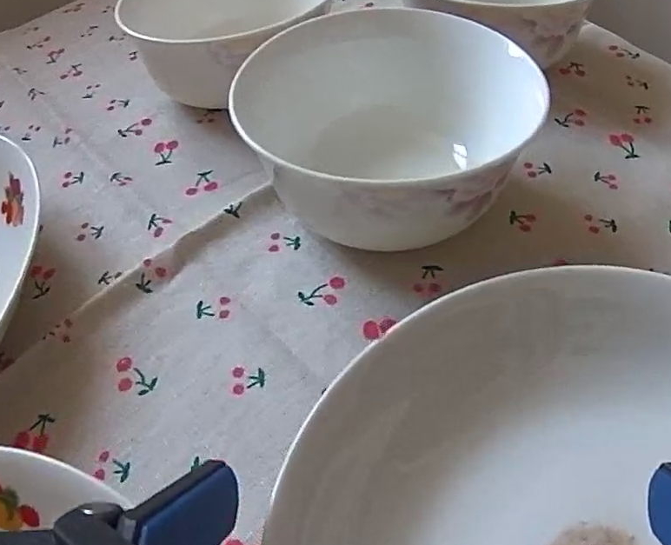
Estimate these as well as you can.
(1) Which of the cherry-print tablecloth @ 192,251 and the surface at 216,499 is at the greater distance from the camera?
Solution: Looking at the cherry-print tablecloth @ 192,251 and the surface at 216,499, the one further back is the cherry-print tablecloth @ 192,251.
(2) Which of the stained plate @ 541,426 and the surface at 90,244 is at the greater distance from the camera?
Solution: Looking at the stained plate @ 541,426 and the surface at 90,244, the one further back is the surface at 90,244.
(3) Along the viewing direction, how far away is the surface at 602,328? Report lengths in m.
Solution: The camera is separated from the surface at 602,328 by 0.177 meters.
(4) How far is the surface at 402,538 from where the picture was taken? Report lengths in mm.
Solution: The surface at 402,538 has a depth from the camera of 161 millimeters.
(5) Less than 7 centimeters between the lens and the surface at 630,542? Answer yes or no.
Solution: No.
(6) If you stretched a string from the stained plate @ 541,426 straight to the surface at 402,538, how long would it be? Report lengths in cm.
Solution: distance from the stained plate @ 541,426 to the surface at 402,538 is roughly 5.2 centimeters
